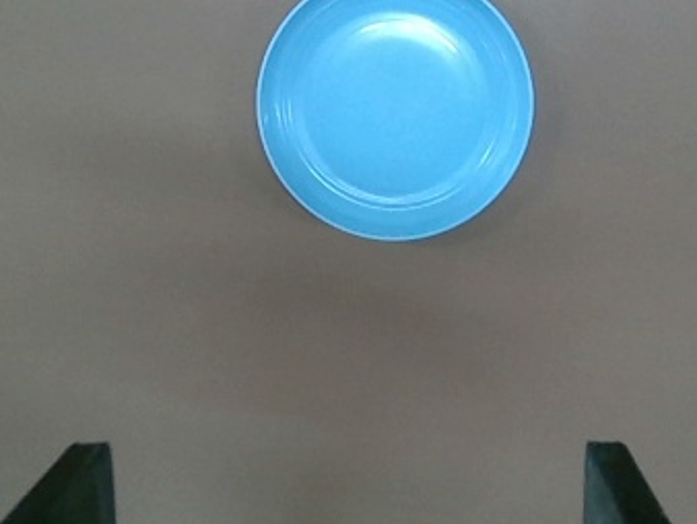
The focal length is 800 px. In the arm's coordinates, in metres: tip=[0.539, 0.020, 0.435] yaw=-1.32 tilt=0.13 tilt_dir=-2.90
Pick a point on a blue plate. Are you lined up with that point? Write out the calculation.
Blue plate: at (392, 81)
Spot straight below the gripper: (388, 115)
Offset right in the picture ≈ 0.003 m
Offset up in the picture ≈ 0.025 m
Picture right, in the arm's axes = (cos(yaw), sin(yaw)) = (cos(-1.32), sin(-1.32)) = (0.248, -0.969)
Picture up, in the arm's axes = (-sin(yaw), cos(yaw)) = (0.969, 0.248)
Move = offset right × picture right + offset up × picture up = 0.003 × (0.248, -0.969) + 0.025 × (0.969, 0.248) = (0.025, 0.003) m
Target = tip + move = (0.539, 0.020) + (0.025, 0.003) = (0.564, 0.023) m
Distance to move = √(0.025² + 0.003²) = 0.025 m
Lined up (within 0.02 m)? 0.025 ≥ 0.02, so no
